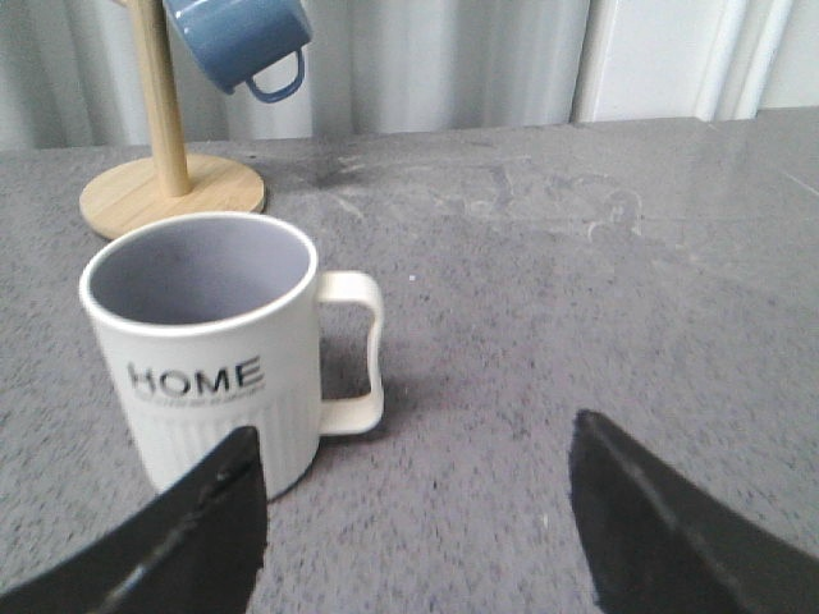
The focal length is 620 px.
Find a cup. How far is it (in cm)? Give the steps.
Location: (200, 301)
Endpoints: (199, 213), (299, 476)
Size in the image = √((299 − 199)² + (476 − 213)²) = 281 px
Physical size ≈ 11.5 cm
Depth = focal length × physical size ÷ size in the image = 620 × 11.5 ÷ 281 = 25.4 cm
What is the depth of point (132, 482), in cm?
26.3
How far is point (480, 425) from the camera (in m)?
0.29
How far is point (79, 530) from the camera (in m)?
0.24
